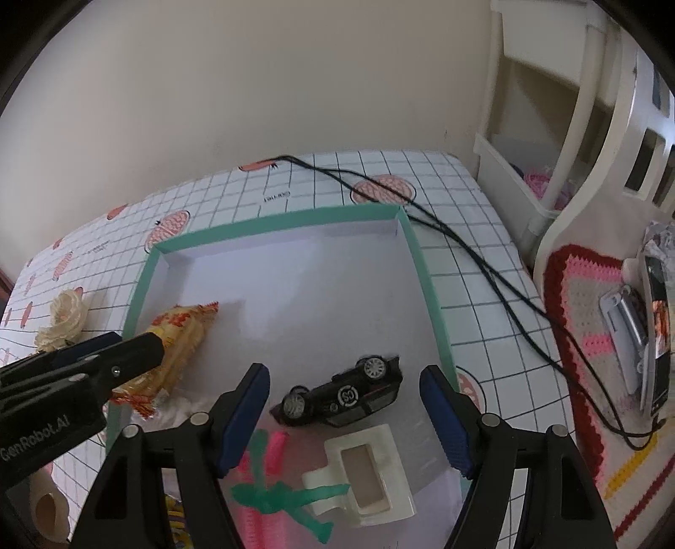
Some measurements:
**Report the depth difference of the point at (506, 132) with respect to the point at (394, 339). No need to be exact.**
Around 16cm

**Looking at this photo, would you say the point at (430, 108) is nearer to the camera than the point at (440, 507)?**
No

**Please tell me the depth of the point at (257, 174) as seen from the camera. No need to be exact.**
Around 29cm

